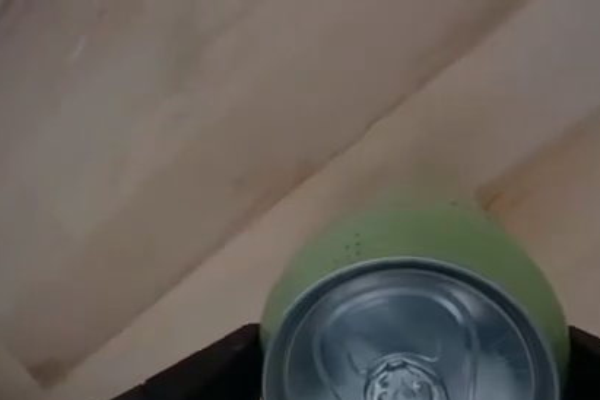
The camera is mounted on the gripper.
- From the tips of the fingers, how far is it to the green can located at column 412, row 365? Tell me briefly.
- The gap is 1.7 centimeters.
